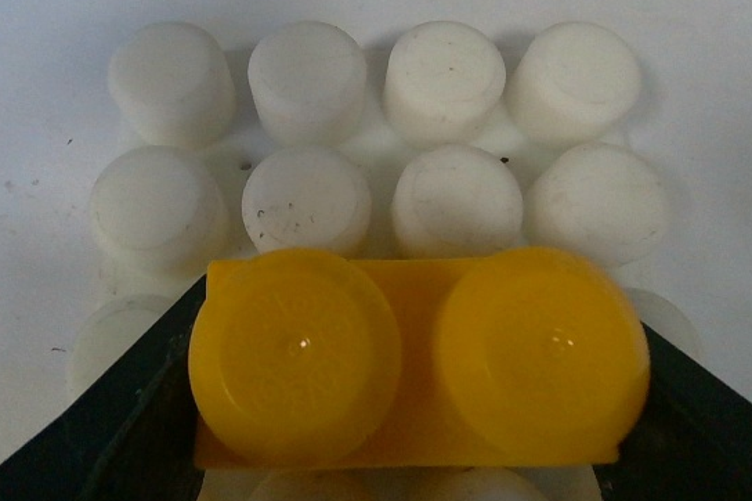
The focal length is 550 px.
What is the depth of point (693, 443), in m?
0.07
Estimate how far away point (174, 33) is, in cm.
11.8
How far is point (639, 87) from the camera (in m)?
0.12
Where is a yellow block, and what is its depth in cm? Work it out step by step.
Location: (503, 359)
Opposite edges: (189, 359), (647, 356)
Size in the image = √((647 − 189)² + (359 − 356)²) = 458 px
Real size ≈ 5.4 cm
Depth = focal length × real size / size in the image = 550 × 5.4 / 458 = 6.5 cm
